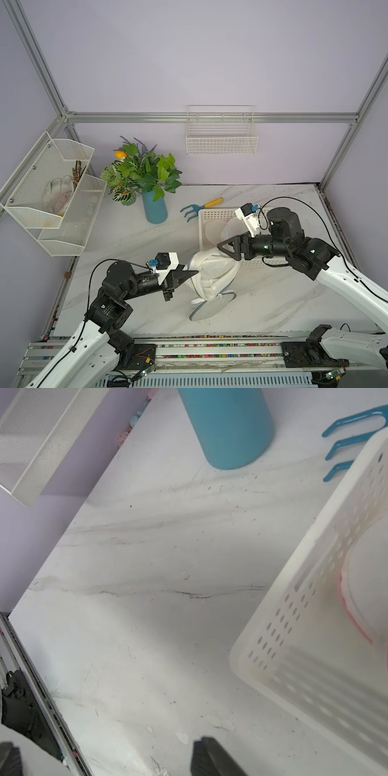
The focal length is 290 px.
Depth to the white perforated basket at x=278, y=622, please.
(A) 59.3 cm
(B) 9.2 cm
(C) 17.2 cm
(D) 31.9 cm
(D) 31.9 cm
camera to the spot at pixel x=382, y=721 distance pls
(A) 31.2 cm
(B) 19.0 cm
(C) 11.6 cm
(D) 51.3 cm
(A) 31.2 cm
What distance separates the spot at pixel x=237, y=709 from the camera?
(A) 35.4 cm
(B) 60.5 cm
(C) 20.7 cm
(A) 35.4 cm
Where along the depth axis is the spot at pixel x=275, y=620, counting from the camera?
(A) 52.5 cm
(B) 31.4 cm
(B) 31.4 cm
